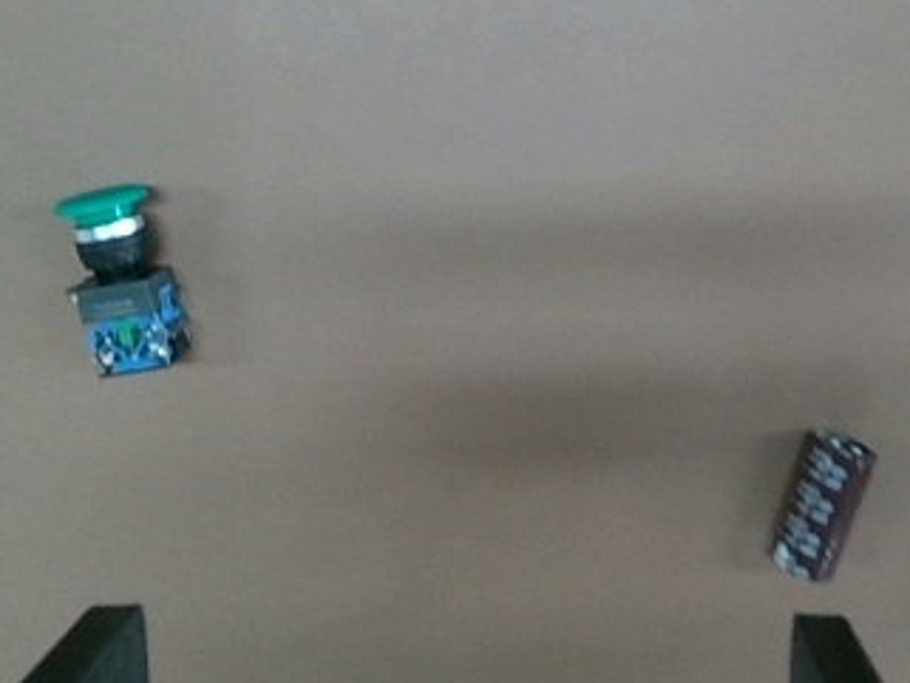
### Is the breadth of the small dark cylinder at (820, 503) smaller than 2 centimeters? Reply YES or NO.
NO

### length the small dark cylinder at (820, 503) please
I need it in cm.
My estimate is 6.6 centimeters.

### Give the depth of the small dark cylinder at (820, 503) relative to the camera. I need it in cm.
Approximately 48.1 centimeters.

